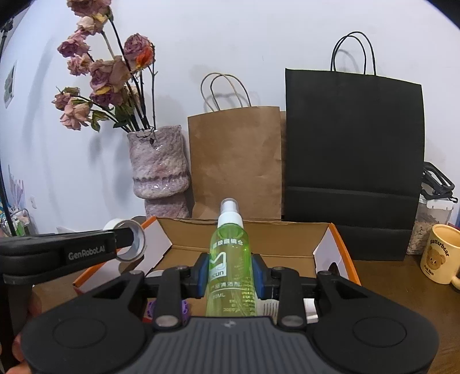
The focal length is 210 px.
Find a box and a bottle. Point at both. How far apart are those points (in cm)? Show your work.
Box: pixel (259, 230), depth ~ 36.4 cm
Bottle: pixel (230, 259), depth ~ 12.4 cm
Difference in the image plane ~ 4.9 cm
Depth difference = 36.4 - 12.4 = 24.0 cm
Total distance = sqrt(difference in the image plane**2 + depth difference**2) = sqrt(4.9**2 + 24.0**2) = 24.5 cm
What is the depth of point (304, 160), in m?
0.324
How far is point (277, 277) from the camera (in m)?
0.096
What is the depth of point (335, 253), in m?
0.273
